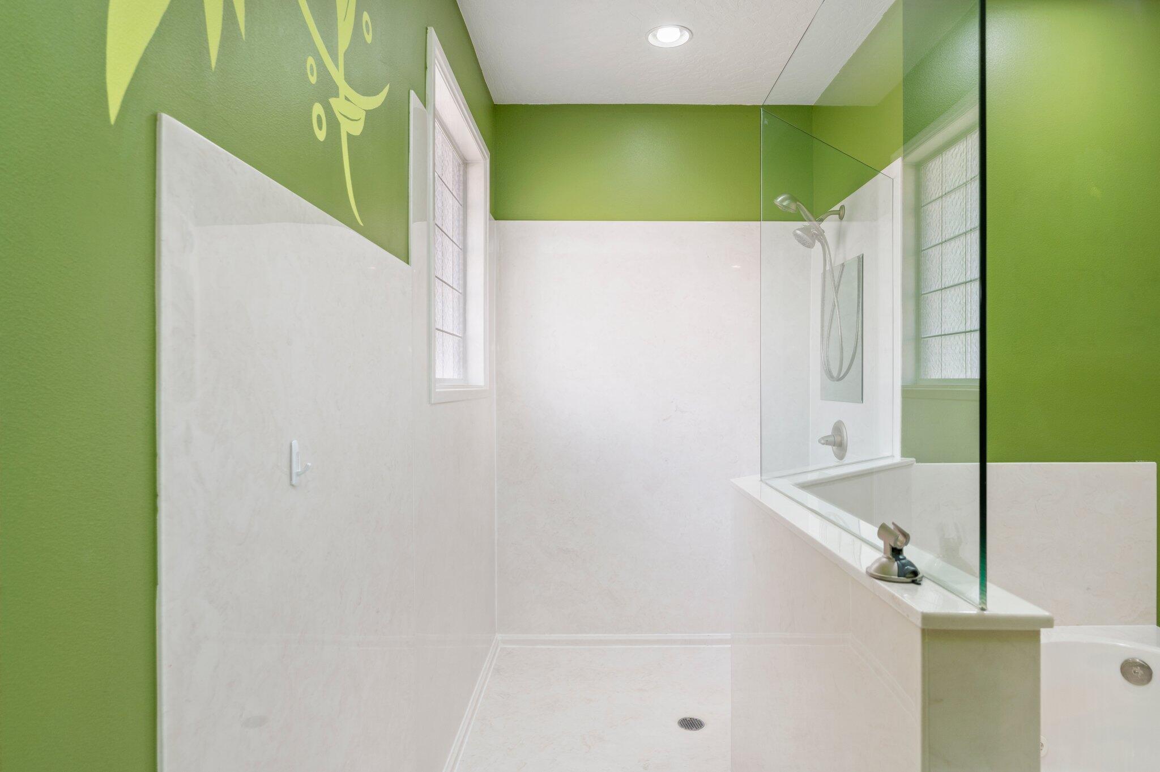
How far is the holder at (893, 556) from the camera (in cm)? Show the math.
Endpoints: (894, 522), (893, 582)
True size ~ 8.4 cm
Size in pixels = sqrt((894 - 893)**2 + (582 - 522)**2) = 60 px
Focal length ~ 640 px
Depth = focal length * true size / size in pixels = 640 * 8.4 / 60 = 89.6 cm
